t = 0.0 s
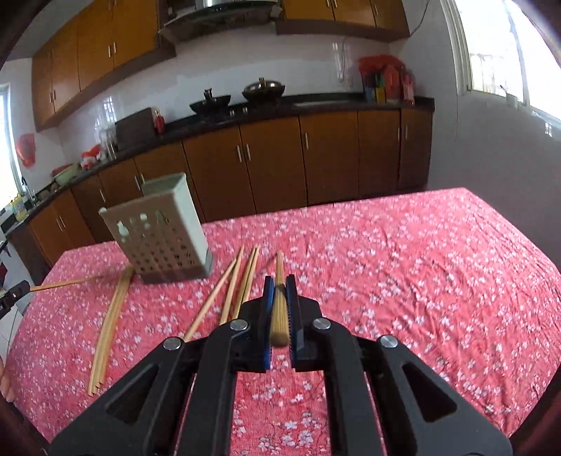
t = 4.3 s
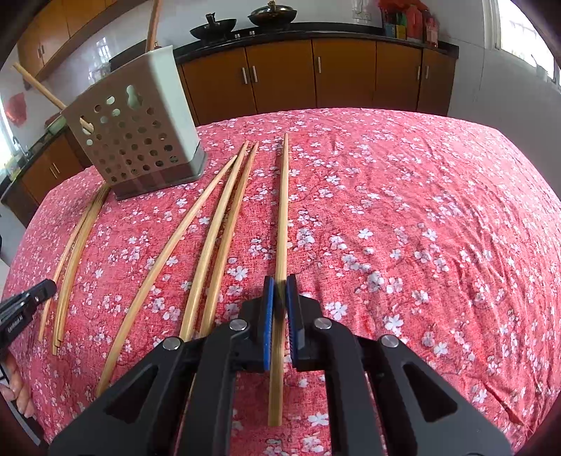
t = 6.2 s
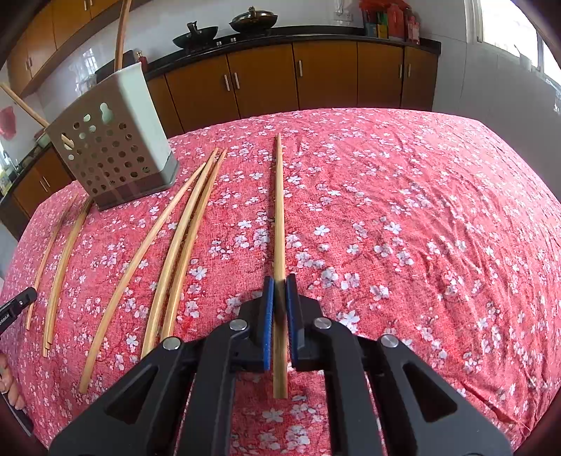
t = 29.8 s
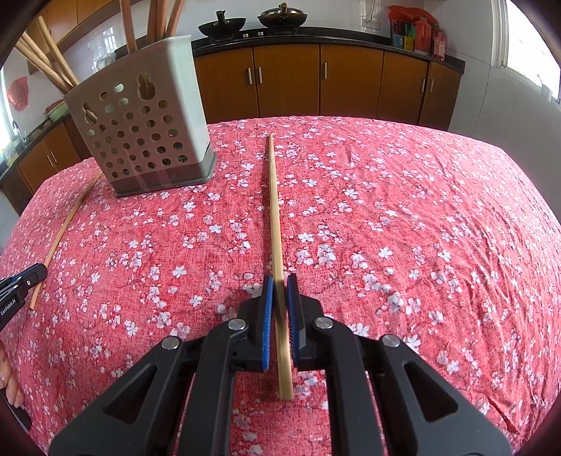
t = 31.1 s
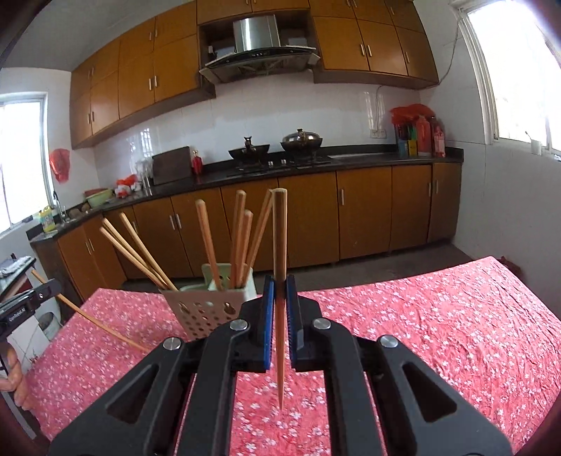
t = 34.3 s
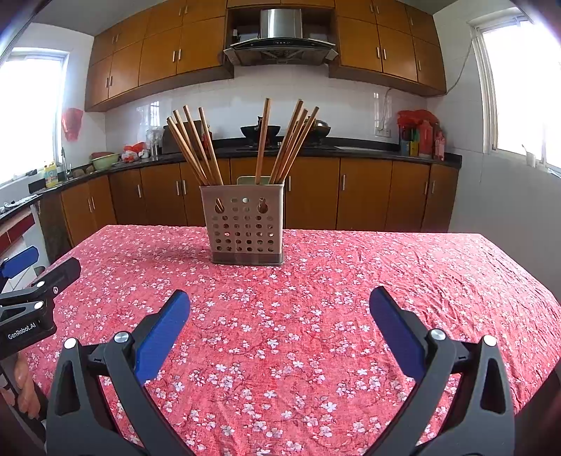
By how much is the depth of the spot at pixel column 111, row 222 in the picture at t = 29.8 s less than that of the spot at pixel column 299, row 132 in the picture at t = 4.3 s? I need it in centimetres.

7.7 cm

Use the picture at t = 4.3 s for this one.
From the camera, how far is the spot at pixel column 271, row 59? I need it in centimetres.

roughly 93.9 cm

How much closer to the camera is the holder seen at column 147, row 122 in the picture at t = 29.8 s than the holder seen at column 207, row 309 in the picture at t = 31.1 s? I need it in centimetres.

12.6 cm

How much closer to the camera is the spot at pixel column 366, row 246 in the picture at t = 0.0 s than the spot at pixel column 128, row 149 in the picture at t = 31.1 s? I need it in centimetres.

142.4 cm

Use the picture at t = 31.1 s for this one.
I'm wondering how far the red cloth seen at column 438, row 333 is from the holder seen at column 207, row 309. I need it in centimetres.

roughly 37.8 cm

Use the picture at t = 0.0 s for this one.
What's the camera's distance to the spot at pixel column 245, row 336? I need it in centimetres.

roughly 6.8 cm

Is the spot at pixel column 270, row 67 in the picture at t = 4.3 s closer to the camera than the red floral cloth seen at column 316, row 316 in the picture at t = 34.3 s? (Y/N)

N

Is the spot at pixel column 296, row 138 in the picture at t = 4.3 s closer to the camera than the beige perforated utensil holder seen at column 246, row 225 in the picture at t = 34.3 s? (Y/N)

Y

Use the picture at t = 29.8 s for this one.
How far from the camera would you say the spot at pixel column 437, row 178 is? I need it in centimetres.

roughly 19.7 cm

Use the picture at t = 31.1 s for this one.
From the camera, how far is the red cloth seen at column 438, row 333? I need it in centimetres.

roughly 26.3 cm

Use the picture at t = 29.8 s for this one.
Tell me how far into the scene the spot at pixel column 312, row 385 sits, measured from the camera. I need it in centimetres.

roughly 8.9 cm

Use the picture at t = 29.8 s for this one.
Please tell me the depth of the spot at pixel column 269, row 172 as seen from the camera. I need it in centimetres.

roughly 19.7 cm

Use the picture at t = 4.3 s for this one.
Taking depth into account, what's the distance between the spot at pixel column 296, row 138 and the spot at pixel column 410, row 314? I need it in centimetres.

roughly 21.6 cm

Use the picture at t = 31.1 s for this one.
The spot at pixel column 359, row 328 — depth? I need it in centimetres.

roughly 32.6 cm

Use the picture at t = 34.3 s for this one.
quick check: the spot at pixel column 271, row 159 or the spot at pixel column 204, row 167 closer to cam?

the spot at pixel column 204, row 167

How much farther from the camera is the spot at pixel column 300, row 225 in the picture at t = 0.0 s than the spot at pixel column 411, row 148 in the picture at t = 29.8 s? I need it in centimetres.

14.2 cm

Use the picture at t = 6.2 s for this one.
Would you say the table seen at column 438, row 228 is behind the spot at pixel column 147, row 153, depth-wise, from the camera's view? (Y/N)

N

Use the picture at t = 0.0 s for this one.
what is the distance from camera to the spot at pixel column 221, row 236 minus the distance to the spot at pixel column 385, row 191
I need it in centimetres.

roughly -121.9 cm

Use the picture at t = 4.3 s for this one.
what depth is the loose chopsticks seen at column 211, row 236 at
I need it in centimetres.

roughly 15.4 cm

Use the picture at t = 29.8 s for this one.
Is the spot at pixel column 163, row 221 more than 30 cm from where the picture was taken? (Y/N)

N

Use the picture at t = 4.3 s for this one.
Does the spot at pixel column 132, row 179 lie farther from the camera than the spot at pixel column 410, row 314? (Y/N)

Y

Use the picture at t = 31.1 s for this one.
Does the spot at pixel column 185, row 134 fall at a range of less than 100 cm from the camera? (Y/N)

N

